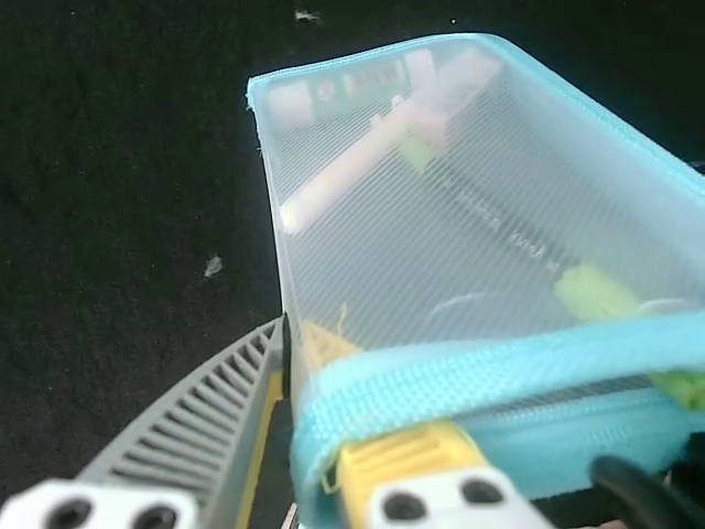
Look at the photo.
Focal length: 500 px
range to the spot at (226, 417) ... 9.4 centimetres
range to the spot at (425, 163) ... 22.2 centimetres
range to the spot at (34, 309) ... 28.1 centimetres
